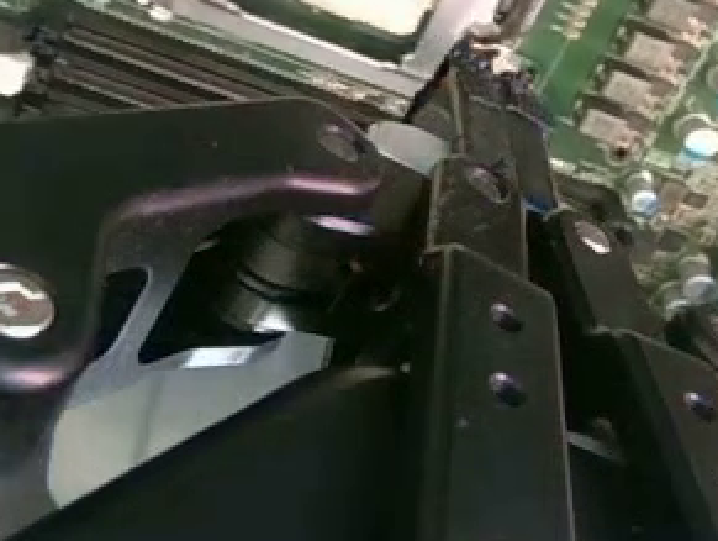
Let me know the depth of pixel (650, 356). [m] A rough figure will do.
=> 0.10 m.
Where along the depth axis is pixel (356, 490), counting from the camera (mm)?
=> 76 mm.
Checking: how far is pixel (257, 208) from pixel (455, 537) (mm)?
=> 44 mm.
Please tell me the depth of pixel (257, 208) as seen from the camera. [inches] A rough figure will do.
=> 4 in.
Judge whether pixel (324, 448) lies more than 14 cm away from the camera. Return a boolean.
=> False
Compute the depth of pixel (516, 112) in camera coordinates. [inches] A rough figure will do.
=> 6 in.
